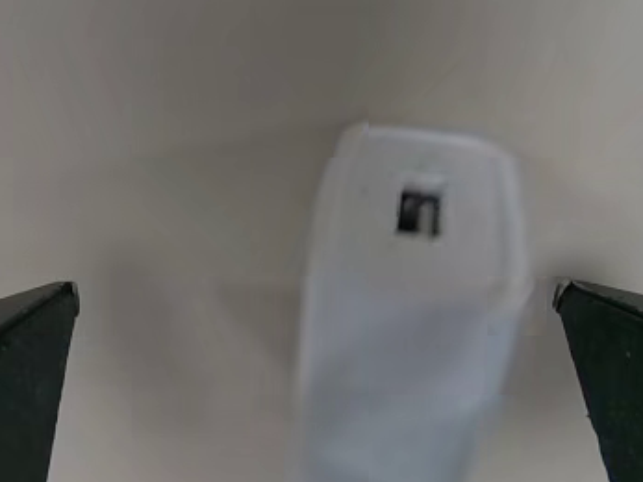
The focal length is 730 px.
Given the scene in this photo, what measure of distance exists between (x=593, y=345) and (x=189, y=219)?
6.2 centimetres

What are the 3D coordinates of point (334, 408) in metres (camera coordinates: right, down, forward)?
(0.002, 0.025, 0.107)

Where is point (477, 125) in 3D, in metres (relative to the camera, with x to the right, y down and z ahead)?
(0.021, -0.016, 0.102)

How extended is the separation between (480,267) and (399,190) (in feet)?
0.049

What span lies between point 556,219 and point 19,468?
7.9 cm

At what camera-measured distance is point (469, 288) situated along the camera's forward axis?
9.9 centimetres

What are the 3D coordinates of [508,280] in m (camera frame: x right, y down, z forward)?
(0.026, 0.006, 0.104)

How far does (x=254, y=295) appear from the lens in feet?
0.393

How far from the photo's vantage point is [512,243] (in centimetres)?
10.5

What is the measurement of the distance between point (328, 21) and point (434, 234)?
3.1cm

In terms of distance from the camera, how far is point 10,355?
0.246 ft

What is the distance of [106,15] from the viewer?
0.103m

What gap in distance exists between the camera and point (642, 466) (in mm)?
87

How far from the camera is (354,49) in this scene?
9.9 centimetres

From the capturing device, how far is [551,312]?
113mm

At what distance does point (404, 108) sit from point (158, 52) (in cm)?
3.6

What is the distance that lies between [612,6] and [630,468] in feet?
0.185

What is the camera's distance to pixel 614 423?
0.094m
